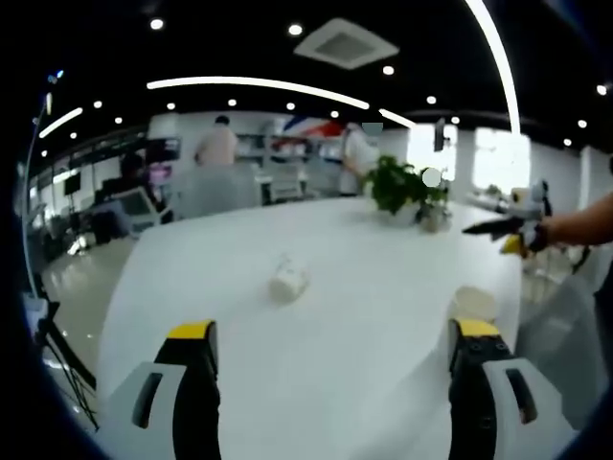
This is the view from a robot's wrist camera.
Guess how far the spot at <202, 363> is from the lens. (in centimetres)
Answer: Approximately 6.2 cm.
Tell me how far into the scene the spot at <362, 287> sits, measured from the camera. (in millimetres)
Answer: Approximately 419 mm.
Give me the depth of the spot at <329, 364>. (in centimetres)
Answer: Approximately 23.8 cm.
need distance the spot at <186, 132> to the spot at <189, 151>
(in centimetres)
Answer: Approximately 49.9 cm.
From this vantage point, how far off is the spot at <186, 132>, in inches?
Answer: Approximately 136.0 in.
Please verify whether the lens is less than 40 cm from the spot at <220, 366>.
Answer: Yes.
